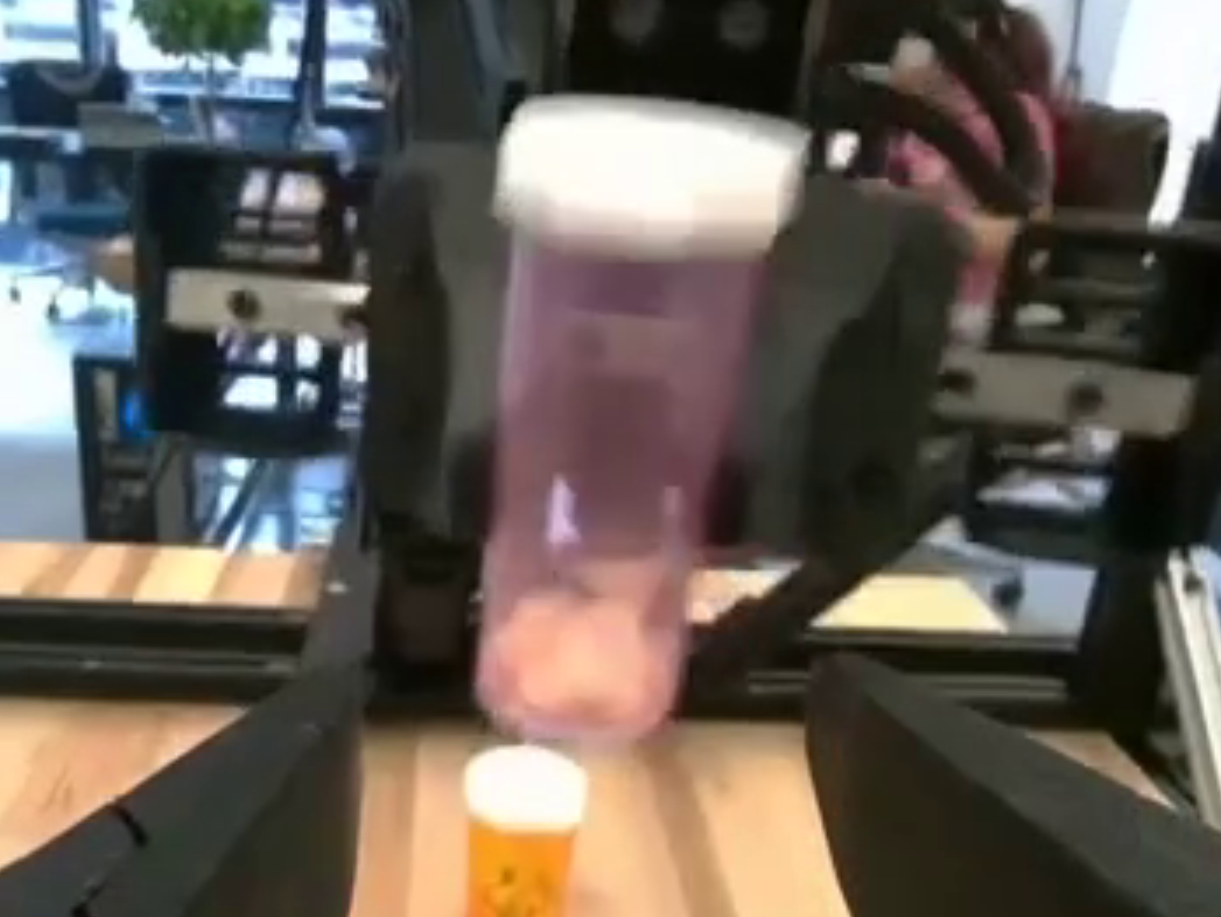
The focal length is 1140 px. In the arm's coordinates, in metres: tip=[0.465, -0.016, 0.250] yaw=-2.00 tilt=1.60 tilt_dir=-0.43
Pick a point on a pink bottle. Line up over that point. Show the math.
Pink bottle: at (645, 197)
Where the gripper would land: (585, 708)
Offset right in the image: about 0.001 m
Offset up in the image: about 0.000 m
Image right, in the arm's axes = (cos(yaw), sin(yaw)) = (cos(-2.00), sin(-2.00)) = (-0.416, -0.909)
Image up, in the arm's axes = (-sin(yaw), cos(yaw)) = (0.909, -0.416)
Move = offset right * image right + offset up * image up = 0.001 * (-0.416, -0.909) + 0.000 * (0.909, -0.416) = (0.000, -0.001) m
Goal = tip + move = (0.465, -0.016) + (0.000, -0.001) = (0.465, -0.017) m
Length of the move = sqrt(0.000^2 + (-0.001)^2) = 0.001 m
Lined up already (within 0.02 m)? 0.001 < 0.02, so yes
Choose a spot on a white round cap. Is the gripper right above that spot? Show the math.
White round cap: at (519, 778)
Where the gripper would land: (585, 708)
Offset right in the image: about 0.013 m (measured parallel to the ground, though from here the point appears left of the landing spot)
Offset up in the image: about 0.273 m (measured parallel to the ground, though from here the point appears below the landing spot)
Image right, in the arm's axes = (cos(yaw), sin(yaw)) = (cos(-2.00), sin(-2.00)) = (-0.416, -0.909)
Image up, in the arm's axes = (-sin(yaw), cos(yaw)) = (0.909, -0.416)
Move = offset right * image right + offset up * image up = 0.013 * (-0.416, -0.909) + 0.273 * (0.909, -0.416) = (0.243, -0.125) m
Goal = tip + move = (0.465, -0.016) + (0.243, -0.125) = (0.708, -0.141) m
Length of the move = sqrt(0.243^2 + (-0.125)^2) = 0.273 m
Lined up (within 0.02 m)? 0.273 >= 0.02, so no
